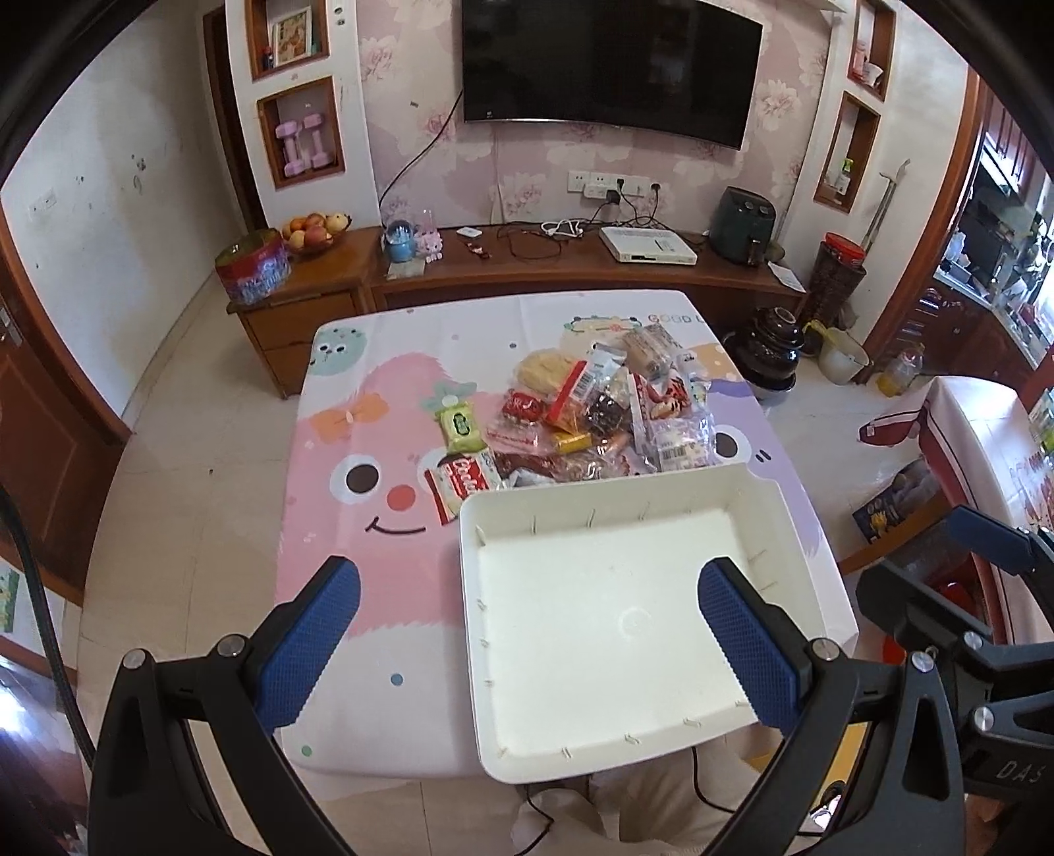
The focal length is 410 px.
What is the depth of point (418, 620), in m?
0.36
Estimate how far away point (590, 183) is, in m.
1.33
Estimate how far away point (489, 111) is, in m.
1.02
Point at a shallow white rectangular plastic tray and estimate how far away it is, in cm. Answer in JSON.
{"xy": [598, 664], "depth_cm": 33.8}
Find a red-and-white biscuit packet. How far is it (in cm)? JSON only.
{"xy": [459, 477], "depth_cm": 44.2}
